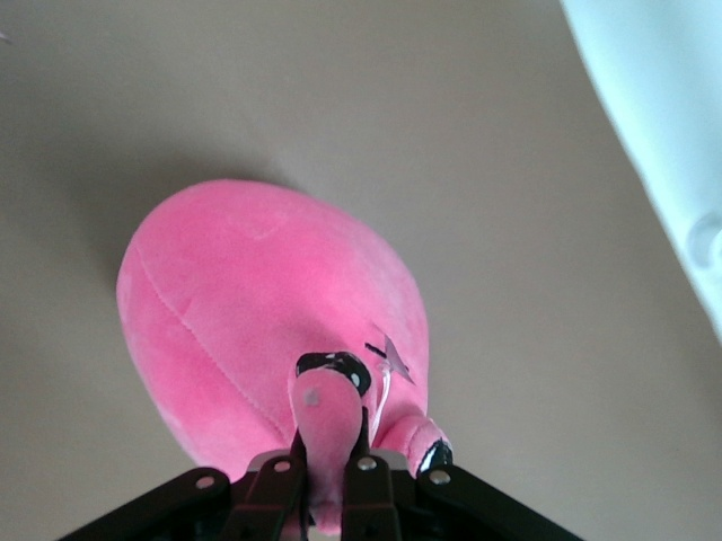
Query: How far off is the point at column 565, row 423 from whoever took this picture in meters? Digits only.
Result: 0.448
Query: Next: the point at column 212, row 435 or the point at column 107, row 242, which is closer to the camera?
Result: point at column 212, row 435
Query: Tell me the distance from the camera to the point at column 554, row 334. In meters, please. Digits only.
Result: 0.423
